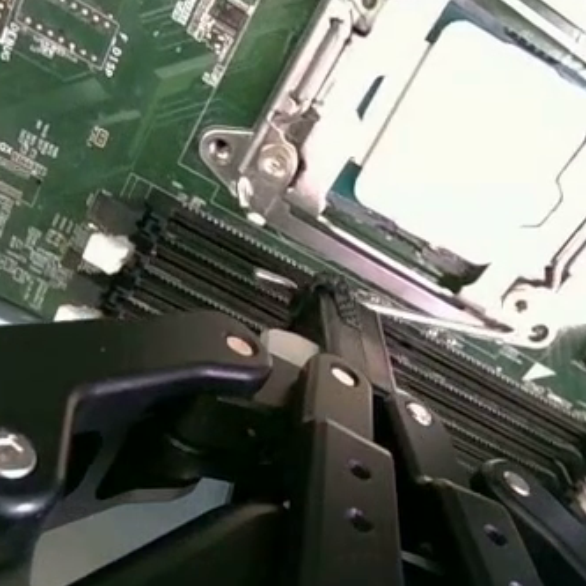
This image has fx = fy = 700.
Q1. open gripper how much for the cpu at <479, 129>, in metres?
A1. 0.043 m

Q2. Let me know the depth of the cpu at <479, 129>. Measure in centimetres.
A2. 15.0 cm

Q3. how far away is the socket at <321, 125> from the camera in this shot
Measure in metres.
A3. 0.152 m

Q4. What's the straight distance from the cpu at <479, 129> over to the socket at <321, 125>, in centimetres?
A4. 3.4 cm

